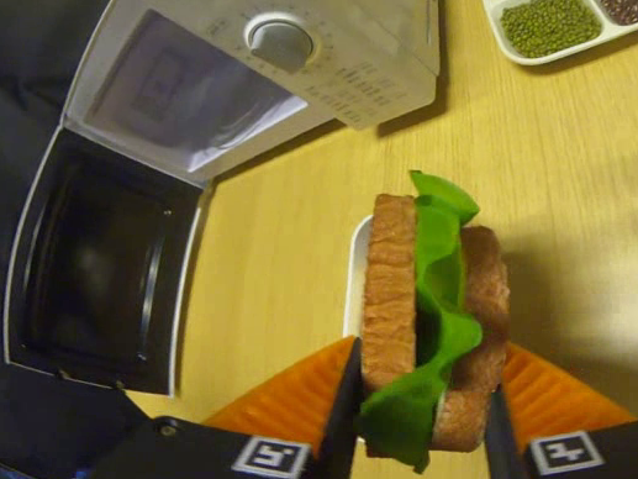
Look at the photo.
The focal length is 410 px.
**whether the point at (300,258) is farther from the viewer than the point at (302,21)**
yes

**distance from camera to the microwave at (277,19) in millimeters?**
193

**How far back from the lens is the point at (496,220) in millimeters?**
215

